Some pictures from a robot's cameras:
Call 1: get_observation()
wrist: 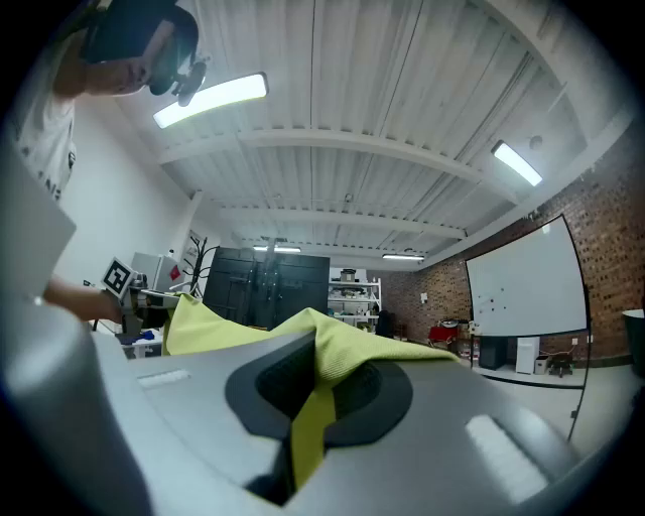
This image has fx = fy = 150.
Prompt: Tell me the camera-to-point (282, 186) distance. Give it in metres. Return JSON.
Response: {"result_m": 2.3}

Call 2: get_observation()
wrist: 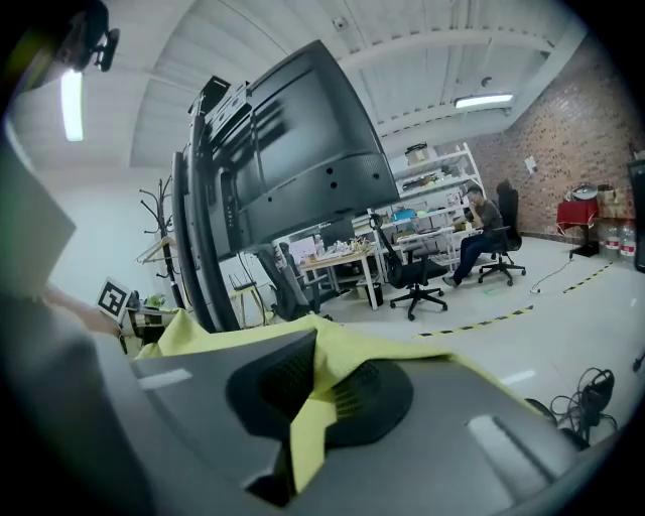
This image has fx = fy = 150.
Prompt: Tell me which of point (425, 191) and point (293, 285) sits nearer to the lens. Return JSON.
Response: {"result": "point (293, 285)"}

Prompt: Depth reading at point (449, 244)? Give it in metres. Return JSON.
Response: {"result_m": 2.0}

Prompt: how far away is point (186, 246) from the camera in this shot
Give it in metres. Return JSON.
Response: {"result_m": 0.4}

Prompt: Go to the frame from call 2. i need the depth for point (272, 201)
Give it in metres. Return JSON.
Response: {"result_m": 0.3}

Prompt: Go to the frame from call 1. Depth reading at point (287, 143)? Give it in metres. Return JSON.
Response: {"result_m": 1.4}

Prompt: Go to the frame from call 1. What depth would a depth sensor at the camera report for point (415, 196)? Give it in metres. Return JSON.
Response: {"result_m": 2.2}

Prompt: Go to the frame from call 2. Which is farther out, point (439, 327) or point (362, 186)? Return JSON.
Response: {"result": "point (439, 327)"}

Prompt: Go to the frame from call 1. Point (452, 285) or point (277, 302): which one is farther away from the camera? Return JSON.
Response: {"result": "point (452, 285)"}

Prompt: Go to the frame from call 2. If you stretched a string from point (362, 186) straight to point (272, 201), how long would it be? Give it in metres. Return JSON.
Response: {"result_m": 0.2}

